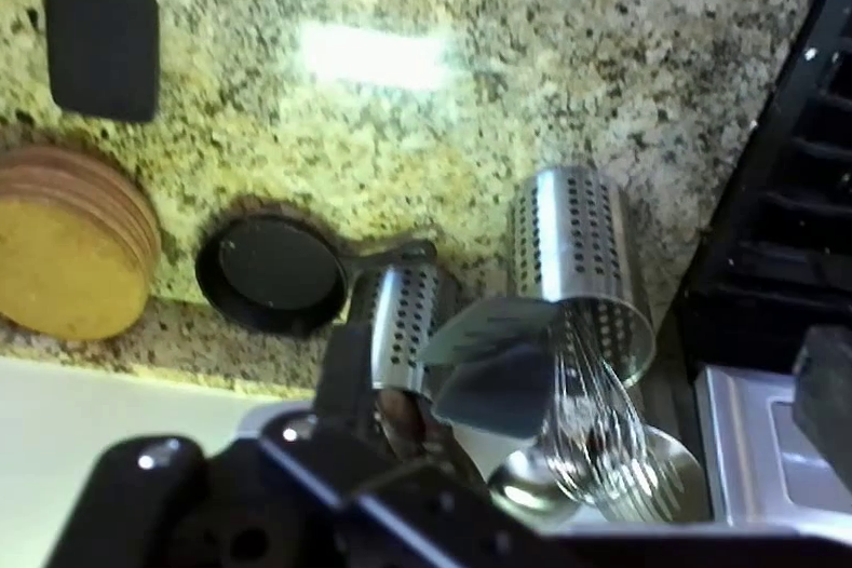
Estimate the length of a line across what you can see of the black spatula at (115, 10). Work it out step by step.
True size ≈ 9.6 cm
Edges: (45, 10), (158, 10)
Size in the image = 158 - 45 = 113 px
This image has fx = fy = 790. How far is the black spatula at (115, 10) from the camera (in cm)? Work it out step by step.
Distance = focal length * true size / size in the image = 790 * 9.6 / 113 = 67.1 cm
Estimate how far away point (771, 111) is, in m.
0.69
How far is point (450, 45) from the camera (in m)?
0.68
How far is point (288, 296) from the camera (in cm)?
86.3
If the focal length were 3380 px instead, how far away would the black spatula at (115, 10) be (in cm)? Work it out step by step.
Distance = focal length * true size / size in the image = 3380 * 9.6 / 113 = 287.2 cm
